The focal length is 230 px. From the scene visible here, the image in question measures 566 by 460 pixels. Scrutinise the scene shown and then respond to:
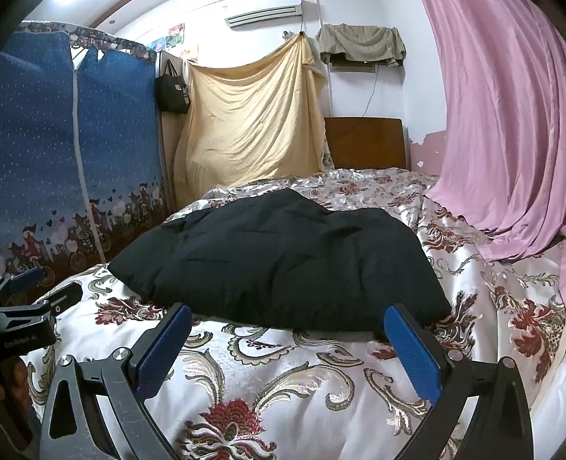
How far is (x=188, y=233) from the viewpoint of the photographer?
40.9cm

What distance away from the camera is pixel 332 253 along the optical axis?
0.944ft

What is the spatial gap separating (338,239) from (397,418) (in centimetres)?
24.9

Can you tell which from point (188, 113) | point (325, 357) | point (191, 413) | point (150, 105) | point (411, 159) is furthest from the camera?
point (411, 159)

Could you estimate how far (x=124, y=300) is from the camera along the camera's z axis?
0.29m

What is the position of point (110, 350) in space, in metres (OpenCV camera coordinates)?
(-0.169, 0.114, 0.152)

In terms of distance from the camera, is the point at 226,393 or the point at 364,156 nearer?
the point at 226,393

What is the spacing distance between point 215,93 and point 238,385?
2.06 m

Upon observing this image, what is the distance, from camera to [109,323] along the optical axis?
19.0 centimetres

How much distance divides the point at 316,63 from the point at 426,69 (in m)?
0.99

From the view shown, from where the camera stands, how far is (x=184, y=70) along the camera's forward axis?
149.1cm

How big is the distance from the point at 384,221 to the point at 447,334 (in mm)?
221

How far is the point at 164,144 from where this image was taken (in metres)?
1.47

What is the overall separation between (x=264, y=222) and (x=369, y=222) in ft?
0.58

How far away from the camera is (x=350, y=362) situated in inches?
6.12

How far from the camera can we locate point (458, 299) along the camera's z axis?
0.23 metres

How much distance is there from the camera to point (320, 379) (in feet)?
0.45

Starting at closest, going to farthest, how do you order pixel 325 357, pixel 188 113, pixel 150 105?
pixel 325 357
pixel 150 105
pixel 188 113

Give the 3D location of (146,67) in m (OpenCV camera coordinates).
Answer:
(-0.949, -1.144, 1.083)

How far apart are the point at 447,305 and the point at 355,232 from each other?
0.18 m

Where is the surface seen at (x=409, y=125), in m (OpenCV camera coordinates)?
(1.119, -0.950, 1.675)

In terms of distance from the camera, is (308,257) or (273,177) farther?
(273,177)

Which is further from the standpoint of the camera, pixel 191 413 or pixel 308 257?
pixel 308 257
